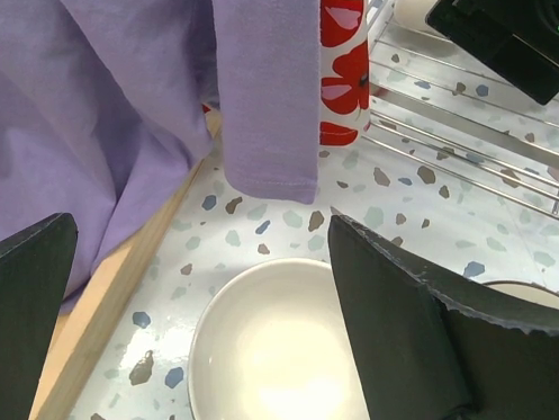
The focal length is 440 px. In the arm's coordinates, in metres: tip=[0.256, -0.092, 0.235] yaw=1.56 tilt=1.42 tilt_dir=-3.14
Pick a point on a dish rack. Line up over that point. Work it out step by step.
Dish rack: at (474, 130)
Going straight down, the gripper lands at: (233, 316)
Gap right in the picture ≈ 0.167 m
Gap up in the picture ≈ 0.113 m
Picture right, in the arm's axes = (cos(yaw), sin(yaw)) = (cos(1.56), sin(1.56)) = (0.011, 1.000)
Picture up, in the arm's axes = (-sin(yaw), cos(yaw)) = (-1.000, 0.011)
Move = gap right · picture right + gap up · picture up = 0.167 · (0.011, 1.000) + 0.113 · (-1.000, 0.011) = (-0.111, 0.168) m
Goal = tip + move = (0.256, -0.092) + (-0.111, 0.168) = (0.145, 0.076) m
Distance to move = √((-0.111)² + 0.168²) = 0.201 m
Lined up already (within 0.02 m)? 0.201 ≥ 0.02, so no
